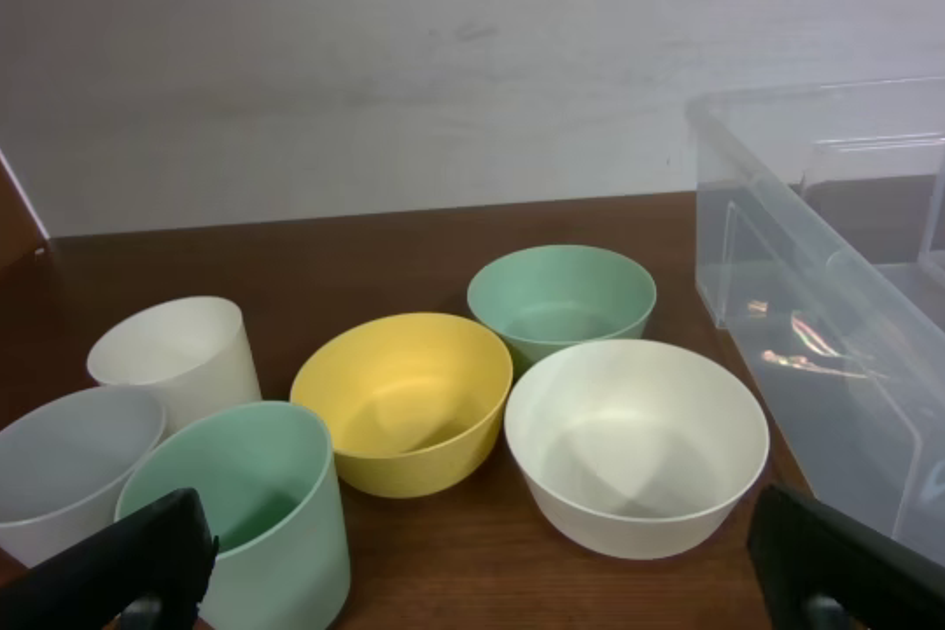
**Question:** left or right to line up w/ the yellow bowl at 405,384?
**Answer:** left

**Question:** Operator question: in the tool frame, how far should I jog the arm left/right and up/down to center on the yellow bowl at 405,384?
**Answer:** 51 millimetres left, then 126 millimetres down

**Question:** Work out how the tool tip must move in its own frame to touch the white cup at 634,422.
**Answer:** 83 millimetres right, then 121 millimetres down, then 189 millimetres forward

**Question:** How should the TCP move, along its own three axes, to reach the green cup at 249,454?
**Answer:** 104 millimetres left, then 92 millimetres down, then 127 millimetres forward

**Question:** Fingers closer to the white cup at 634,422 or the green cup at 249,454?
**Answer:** the green cup

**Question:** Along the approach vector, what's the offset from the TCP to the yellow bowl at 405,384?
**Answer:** around 236 millimetres

